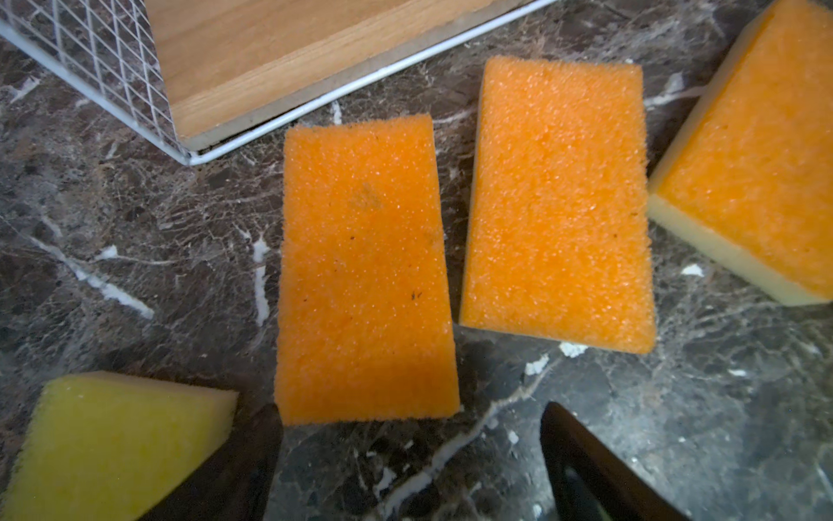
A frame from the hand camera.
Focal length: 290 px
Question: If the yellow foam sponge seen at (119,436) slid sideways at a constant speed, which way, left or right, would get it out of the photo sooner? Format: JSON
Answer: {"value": "left"}

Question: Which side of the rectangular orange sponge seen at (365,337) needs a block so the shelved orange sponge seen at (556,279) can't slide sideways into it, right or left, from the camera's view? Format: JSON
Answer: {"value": "right"}

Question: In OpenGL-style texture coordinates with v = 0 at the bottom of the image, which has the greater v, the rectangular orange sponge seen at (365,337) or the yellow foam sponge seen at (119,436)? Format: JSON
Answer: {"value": "the rectangular orange sponge"}

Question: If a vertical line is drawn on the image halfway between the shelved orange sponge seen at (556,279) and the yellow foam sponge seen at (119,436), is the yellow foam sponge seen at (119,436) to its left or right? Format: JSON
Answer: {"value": "left"}

